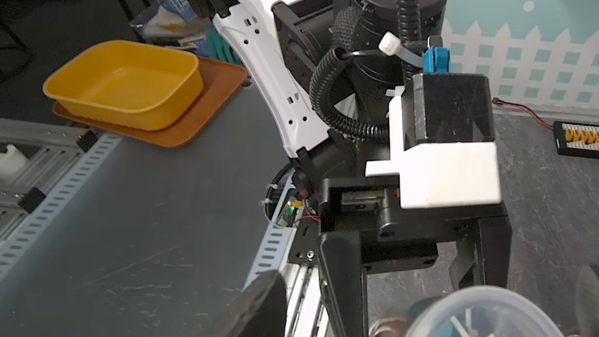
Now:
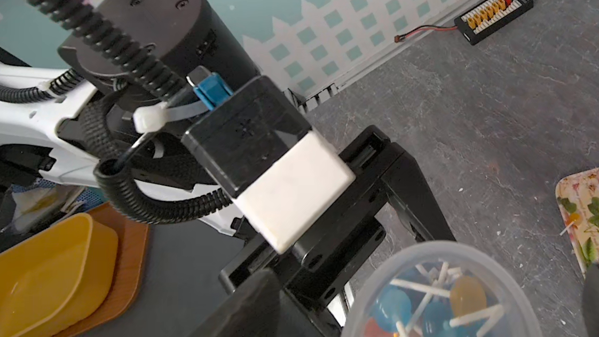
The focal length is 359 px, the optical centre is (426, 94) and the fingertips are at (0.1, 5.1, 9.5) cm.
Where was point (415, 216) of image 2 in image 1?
[484, 274]
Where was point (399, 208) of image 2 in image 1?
[467, 255]
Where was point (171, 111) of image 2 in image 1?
[402, 49]
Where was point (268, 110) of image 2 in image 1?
[477, 103]
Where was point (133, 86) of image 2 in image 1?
[374, 15]
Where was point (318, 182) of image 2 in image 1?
[476, 182]
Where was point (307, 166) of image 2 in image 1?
[477, 165]
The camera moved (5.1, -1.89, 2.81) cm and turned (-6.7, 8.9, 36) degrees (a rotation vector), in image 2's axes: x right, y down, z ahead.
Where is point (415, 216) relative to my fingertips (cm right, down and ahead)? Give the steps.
In image 1: (484, 274)
Lens distortion: small
With the camera's turn undone = (484, 274) rotated by (6.7, -8.9, -36) degrees = (505, 176)
Shift in x = 505 − 415 = 90 px
Pixels from centre = 505 − 426 = 79 px
Depth = (focal length × move right − pixels from centre × move ahead) / shift = (359 × 5.1 − 79 × 2.81) / 90 = (1830.9 − 221.99) / 90 = 1608.91 / 90 = 17.9 cm
Right of the camera ≈ -0.5 cm
Down from the camera ≈ 5.7 cm
Offset = (right, down, depth) − fingertips = (-0.5, 5.7, 17.9) − (0.1, 5.1, 9.5) = (-0.6, 0.6, 8.4) cm
Between the fingers? no
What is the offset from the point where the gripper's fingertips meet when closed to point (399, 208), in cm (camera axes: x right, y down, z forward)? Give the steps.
In image 1: (467, 255)
Lens distortion: small
With the camera's turn undone = (467, 255) rotated by (6.7, -8.9, -36) degrees = (483, 172)
Shift in x = 483 − 399 = 84 px
Pixels from centre = 483 − 426 = 57 px
Depth = (focal length × move right − pixels from centre × move ahead) / shift = (359 × 5.1 − 57 × 2.81) / 84 = (1830.9 − 160.17) / 84 = 1670.73 / 84 = 19.9 cm
Right of the camera ≈ -1.5 cm
Down from the camera ≈ 5.9 cm
Offset = (right, down, depth) − fingertips = (-1.5, 5.9, 19.9) − (0.1, 5.1, 9.5) = (-1.6, 0.8, 10.4) cm
Between the fingers? no
